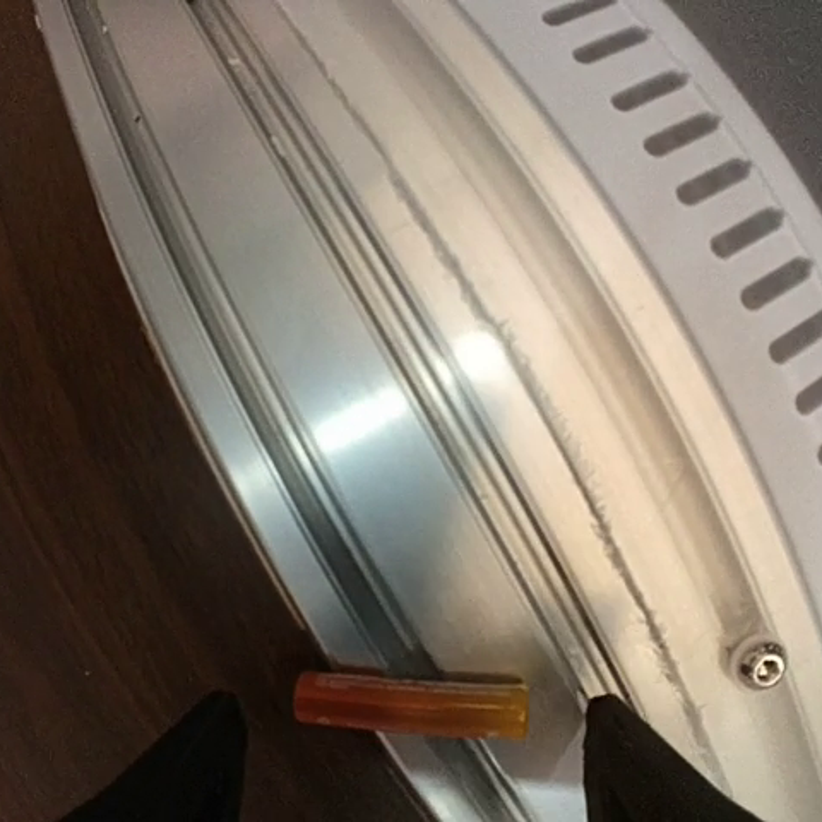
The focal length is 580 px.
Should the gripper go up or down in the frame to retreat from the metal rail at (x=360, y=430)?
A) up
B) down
B)
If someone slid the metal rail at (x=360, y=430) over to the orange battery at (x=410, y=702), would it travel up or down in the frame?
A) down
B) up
A)
